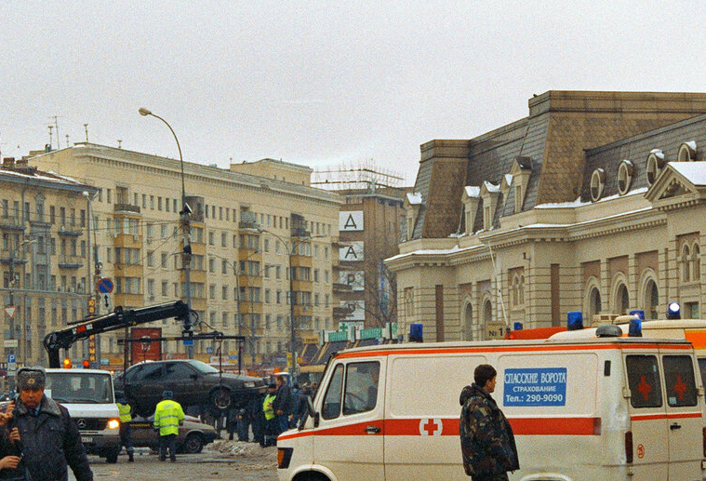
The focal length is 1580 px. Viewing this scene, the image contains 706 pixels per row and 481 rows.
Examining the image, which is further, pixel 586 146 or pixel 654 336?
pixel 586 146

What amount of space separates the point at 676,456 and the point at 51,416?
24.3 ft

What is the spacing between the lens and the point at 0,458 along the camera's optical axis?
463 inches

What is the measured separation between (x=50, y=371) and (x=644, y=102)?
160 ft

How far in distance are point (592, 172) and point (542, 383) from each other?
58.2 meters

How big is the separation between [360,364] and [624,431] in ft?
10.5

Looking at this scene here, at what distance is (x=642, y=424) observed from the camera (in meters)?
16.3

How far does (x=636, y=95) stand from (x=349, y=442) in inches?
2429

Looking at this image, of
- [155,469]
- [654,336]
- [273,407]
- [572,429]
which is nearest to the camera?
[572,429]

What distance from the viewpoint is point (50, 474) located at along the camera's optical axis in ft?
39.1

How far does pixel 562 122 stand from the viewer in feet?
248

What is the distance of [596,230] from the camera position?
230 ft

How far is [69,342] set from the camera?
38820 millimetres

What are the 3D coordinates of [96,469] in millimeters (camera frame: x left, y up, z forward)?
(5370, -4786, 33026)

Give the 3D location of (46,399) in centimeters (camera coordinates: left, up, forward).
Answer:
(237, -123, 1225)

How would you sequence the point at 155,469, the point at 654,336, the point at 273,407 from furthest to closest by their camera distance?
the point at 273,407 > the point at 155,469 > the point at 654,336

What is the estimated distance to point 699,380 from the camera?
17069mm

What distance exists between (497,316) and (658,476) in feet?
208

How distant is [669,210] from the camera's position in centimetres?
5957

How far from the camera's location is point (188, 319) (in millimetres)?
37185

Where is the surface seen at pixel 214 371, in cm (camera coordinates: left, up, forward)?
(391, -370, 4454)

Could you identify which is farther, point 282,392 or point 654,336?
point 282,392

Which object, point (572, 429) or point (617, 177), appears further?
point (617, 177)
